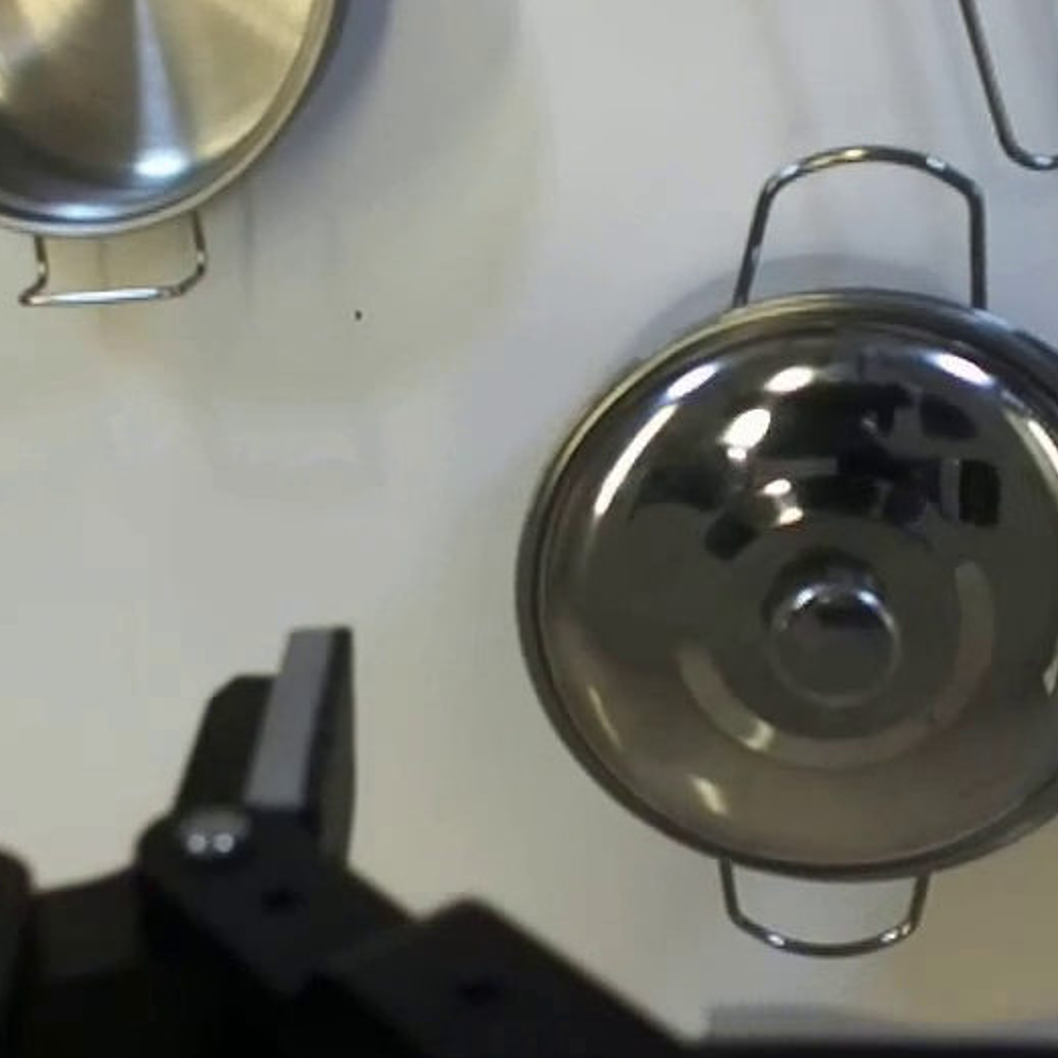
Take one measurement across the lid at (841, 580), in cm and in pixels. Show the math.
Actual size ≈ 9.9 cm
Opposite edges: (697, 845), (986, 314)
Size in pixels = sqrt((986 - 697)^2 + (845 - 314)^2) = 605 px
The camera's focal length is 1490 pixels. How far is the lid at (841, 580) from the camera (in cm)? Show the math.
Depth = focal length * actual size / size in pixels = 1490 * 9.9 / 605 = 24.4 cm
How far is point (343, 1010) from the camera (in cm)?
9.2
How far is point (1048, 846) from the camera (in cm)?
30.9
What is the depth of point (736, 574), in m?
0.24
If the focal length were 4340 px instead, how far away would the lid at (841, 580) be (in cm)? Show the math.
Depth = focal length * actual size / size in pixels = 4340 * 9.9 / 605 = 71.0 cm
